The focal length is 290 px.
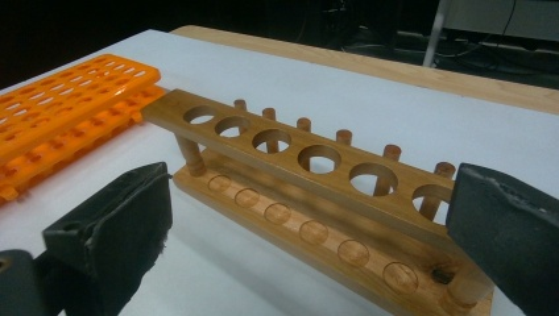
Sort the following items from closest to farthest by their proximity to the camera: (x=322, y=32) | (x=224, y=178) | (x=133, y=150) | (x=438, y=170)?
(x=438, y=170)
(x=224, y=178)
(x=133, y=150)
(x=322, y=32)

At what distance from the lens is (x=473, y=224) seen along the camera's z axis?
7.7 centimetres

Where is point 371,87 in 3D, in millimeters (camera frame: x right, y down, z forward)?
(117, -89, 362)

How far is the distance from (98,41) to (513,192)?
4.450ft

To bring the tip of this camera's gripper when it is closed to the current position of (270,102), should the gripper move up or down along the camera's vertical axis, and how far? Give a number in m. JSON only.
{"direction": "up", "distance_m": 0.076}

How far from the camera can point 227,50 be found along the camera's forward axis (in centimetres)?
48.9

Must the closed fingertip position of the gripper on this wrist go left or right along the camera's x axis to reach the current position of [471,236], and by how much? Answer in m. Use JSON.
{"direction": "right", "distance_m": 0.044}

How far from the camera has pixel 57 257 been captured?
0.06m

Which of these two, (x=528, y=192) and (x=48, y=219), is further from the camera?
(x=48, y=219)

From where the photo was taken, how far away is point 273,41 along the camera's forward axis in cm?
55.2

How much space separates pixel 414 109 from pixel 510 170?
11.0 centimetres

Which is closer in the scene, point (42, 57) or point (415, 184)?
point (415, 184)

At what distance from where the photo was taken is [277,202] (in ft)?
0.73

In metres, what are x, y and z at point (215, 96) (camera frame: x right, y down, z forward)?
(-0.083, -0.080, 0.377)

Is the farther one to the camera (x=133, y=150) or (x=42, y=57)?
(x=42, y=57)

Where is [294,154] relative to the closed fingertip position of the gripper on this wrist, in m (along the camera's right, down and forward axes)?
(0.000, -0.008, 0.043)

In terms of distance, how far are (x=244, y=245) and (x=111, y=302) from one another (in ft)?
0.51

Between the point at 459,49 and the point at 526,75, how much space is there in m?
0.41

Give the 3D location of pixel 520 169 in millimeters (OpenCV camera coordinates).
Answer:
(207, 10, 244)

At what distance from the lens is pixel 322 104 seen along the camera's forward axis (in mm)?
341

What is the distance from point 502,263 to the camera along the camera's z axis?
2.70 inches

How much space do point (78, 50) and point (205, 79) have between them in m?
0.93

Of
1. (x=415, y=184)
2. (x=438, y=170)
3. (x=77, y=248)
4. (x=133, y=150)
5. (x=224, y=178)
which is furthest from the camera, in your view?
(x=133, y=150)

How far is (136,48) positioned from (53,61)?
2.247ft

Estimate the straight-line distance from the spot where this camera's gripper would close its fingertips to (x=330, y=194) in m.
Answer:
0.03

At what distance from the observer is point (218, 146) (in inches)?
6.79

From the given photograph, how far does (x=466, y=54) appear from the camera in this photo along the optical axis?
67.80 inches
